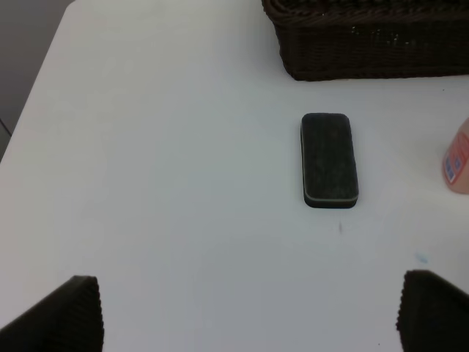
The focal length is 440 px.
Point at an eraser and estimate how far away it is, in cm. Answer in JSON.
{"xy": [330, 169], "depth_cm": 43.1}
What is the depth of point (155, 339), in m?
0.36
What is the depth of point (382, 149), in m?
0.46
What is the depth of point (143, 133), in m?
0.48
